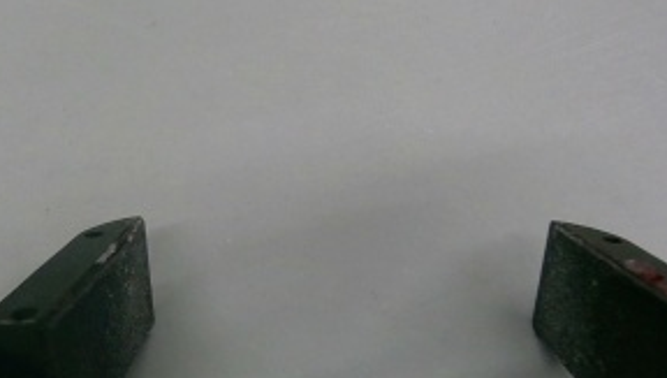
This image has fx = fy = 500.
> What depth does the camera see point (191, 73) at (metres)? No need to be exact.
0.14 metres.
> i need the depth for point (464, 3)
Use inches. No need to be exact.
6 inches.
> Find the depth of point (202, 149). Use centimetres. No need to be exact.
13 centimetres.
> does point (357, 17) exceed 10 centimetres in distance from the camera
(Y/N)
Y.
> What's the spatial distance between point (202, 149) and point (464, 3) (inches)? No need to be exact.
4 inches.
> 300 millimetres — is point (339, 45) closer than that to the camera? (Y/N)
Y.
